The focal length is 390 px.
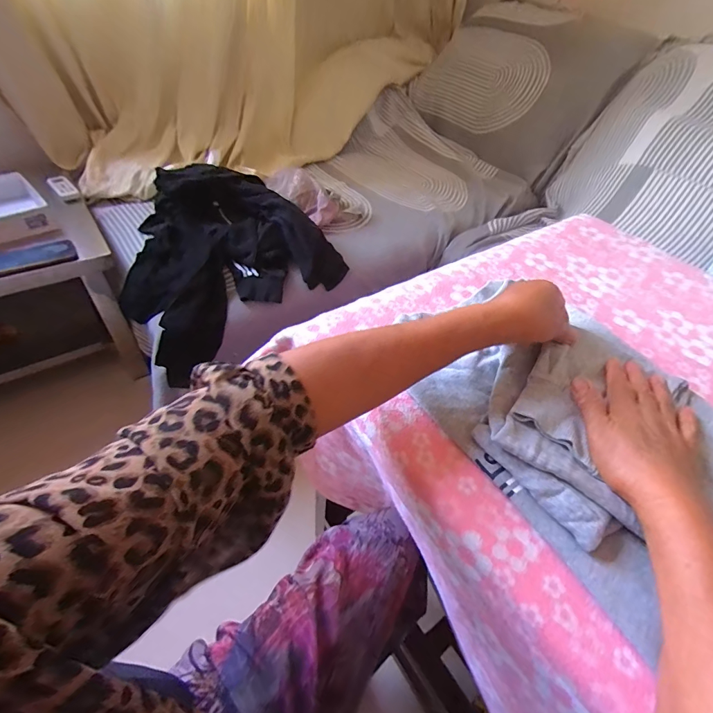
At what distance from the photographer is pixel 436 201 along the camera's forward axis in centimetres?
130.3

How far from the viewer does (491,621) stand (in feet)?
1.03

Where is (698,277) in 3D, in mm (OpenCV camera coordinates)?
(522, -121, 592)

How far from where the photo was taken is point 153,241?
97.9cm

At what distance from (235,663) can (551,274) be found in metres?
0.63

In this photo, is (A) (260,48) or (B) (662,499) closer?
(B) (662,499)

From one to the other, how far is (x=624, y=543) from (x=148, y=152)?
1.59 m

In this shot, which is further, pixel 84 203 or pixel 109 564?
pixel 84 203

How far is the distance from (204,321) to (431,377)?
2.090ft

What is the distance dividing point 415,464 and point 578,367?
0.20 meters

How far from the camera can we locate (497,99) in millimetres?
1557

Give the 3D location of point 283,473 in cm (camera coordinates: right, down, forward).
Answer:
(-4.9, 7.9, 26.1)

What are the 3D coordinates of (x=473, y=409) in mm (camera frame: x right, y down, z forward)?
(114, 51, 376)

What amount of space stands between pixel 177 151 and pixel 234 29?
42.6 centimetres

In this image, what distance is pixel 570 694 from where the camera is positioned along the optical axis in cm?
26.6

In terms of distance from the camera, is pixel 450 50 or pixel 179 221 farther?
pixel 450 50

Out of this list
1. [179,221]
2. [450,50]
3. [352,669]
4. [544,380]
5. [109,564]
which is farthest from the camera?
[450,50]

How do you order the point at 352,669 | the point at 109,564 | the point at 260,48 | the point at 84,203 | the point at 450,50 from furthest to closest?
the point at 450,50 → the point at 260,48 → the point at 84,203 → the point at 352,669 → the point at 109,564

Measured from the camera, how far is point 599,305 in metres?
0.53

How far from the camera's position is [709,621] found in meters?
0.23

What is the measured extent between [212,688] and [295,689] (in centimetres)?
8.7

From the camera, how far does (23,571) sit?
156mm

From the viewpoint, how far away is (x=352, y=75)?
1608mm
